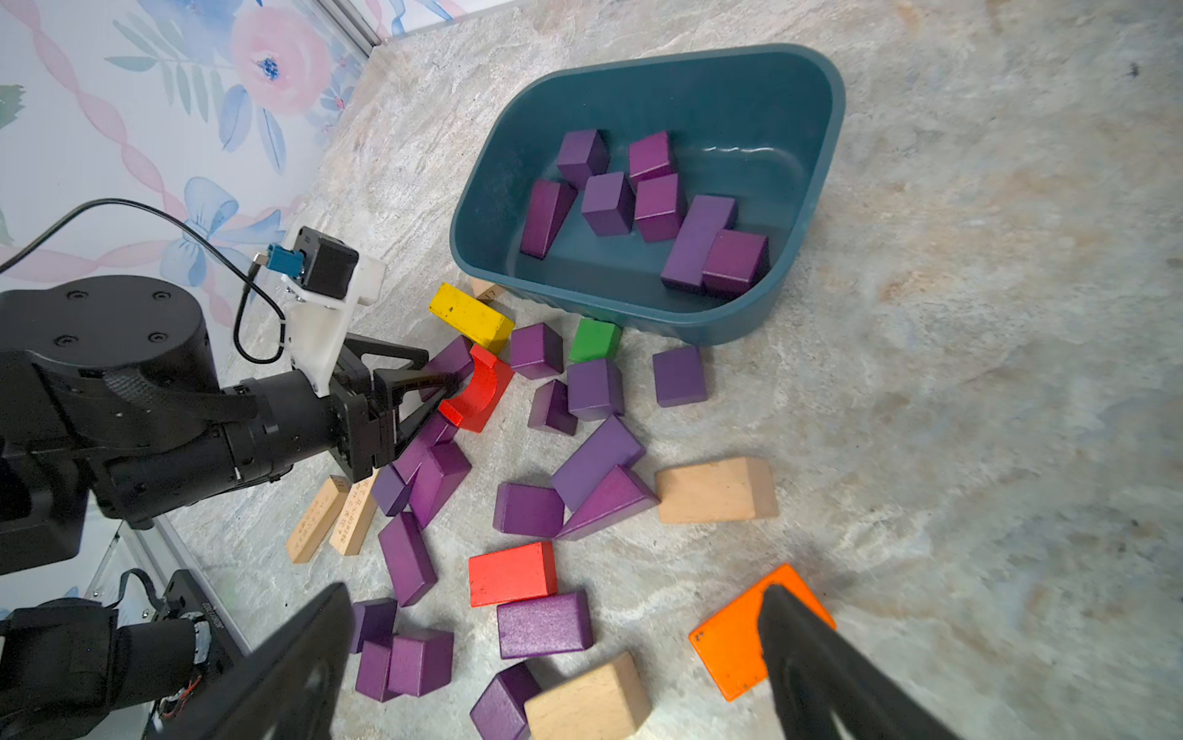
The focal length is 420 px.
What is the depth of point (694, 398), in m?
0.262
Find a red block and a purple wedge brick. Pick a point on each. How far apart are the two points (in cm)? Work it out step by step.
Red block: pixel (466, 409), depth ≈ 33.4 cm
Purple wedge brick: pixel (552, 196), depth ≈ 35.3 cm
Difference across the image ≈ 18.0 cm
Depth difference = 35.3 - 33.4 = 1.9 cm
Straight-line distance = √(difference across the image² + depth difference²) = √(18.0² + 1.9²) = 18.1 cm
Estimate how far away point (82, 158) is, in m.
0.513
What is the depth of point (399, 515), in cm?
34.5
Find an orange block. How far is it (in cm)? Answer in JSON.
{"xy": [511, 574], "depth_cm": 28.3}
